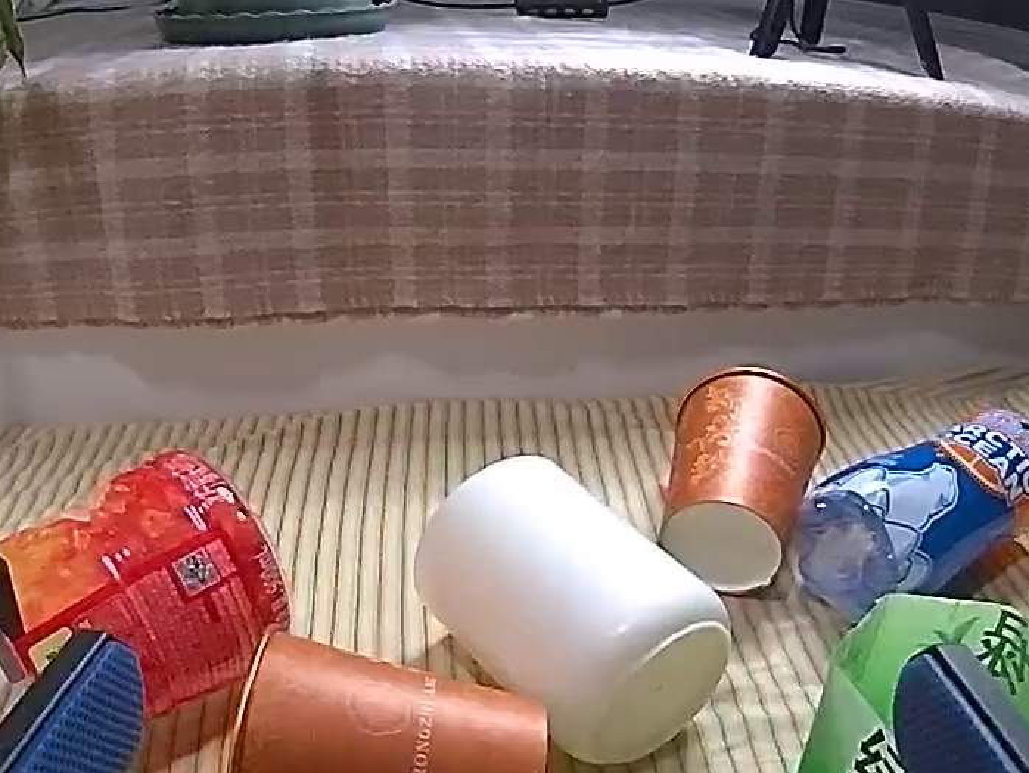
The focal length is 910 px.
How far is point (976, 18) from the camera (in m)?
1.26
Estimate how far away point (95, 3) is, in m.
1.05
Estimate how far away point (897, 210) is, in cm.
48.8
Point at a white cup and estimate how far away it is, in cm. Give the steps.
Location: (535, 576)
Edge pixels: (456, 490), (688, 722)
Apparent span = sqrt((688 - 456)^2 + (722 - 490)^2) = 328 px
True span ≈ 11.4 cm
Distance from the camera = focal length * true span / apparent span = 910 * 11.4 / 328 = 31.6 cm
